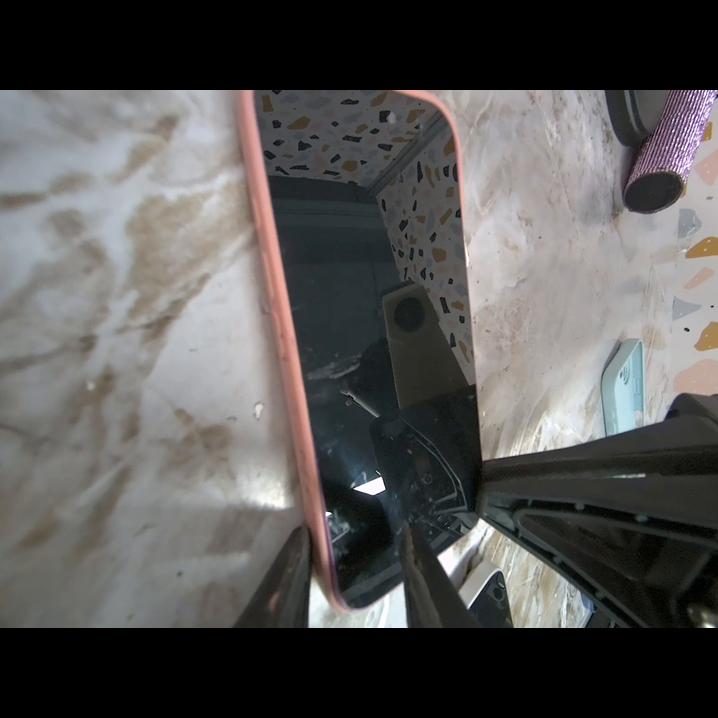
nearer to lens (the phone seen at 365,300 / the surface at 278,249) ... The surface at 278,249.
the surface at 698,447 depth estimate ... 100 millimetres.
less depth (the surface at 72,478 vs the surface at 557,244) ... The surface at 72,478.
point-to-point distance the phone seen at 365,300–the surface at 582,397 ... 222 millimetres.
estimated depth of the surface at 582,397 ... 236 millimetres.
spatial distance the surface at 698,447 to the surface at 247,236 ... 155 millimetres.
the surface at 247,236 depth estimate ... 81 millimetres.
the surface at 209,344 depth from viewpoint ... 77 millimetres.
